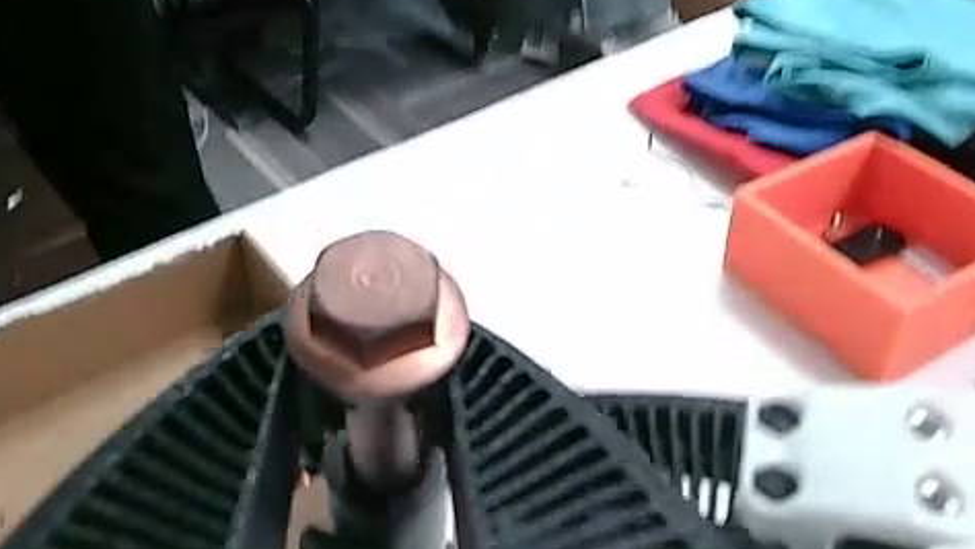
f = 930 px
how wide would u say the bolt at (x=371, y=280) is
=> Around 1.6cm.
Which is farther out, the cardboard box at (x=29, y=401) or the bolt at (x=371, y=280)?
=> The cardboard box.
